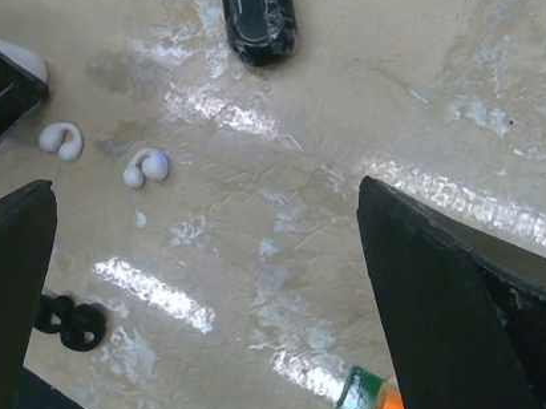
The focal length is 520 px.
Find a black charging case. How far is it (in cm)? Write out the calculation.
Position in the image: (259, 9)
Edges: (225, 15), (292, 6)
Size in pixels = √((292 - 225)² + (15 - 6)²) = 68 px
Physical size ≈ 3.7 cm
Distance from the camera = focal length · physical size / size in pixels = 520 · 3.7 / 68 = 28.3 cm
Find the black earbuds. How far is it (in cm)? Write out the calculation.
Position in the image: (75, 320)
Edges: (64, 345), (76, 303)
Size in pixels = √((76 - 64)² + (345 - 303)²) = 44 px
Physical size ≈ 2.4 cm
Distance from the camera = focal length · physical size / size in pixels = 520 · 2.4 / 44 = 28.4 cm
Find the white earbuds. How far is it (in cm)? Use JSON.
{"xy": [61, 141], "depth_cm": 33.1}
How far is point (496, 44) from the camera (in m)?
0.264
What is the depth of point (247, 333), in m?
0.270
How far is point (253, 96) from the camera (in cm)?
30.0
